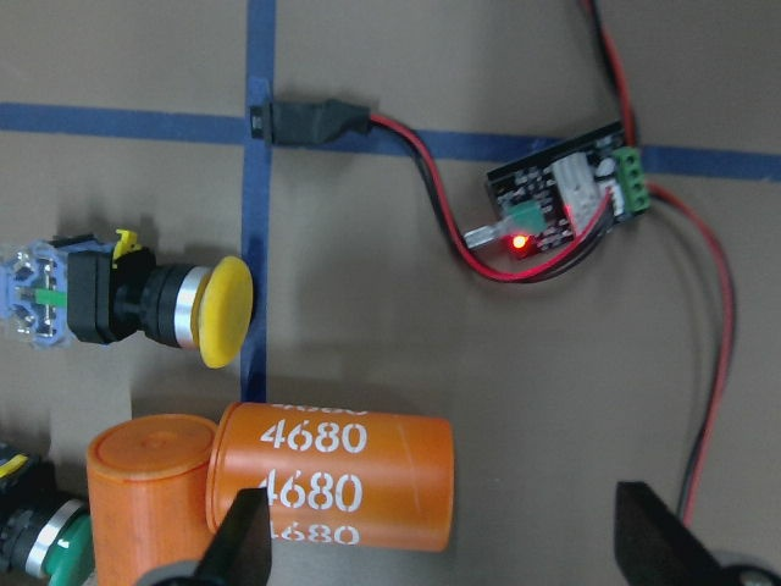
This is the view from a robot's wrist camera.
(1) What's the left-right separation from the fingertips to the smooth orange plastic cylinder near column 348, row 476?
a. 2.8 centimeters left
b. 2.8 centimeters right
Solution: a. 2.8 centimeters left
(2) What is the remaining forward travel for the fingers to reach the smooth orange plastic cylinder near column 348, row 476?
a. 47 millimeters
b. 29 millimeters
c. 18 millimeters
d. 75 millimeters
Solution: b. 29 millimeters
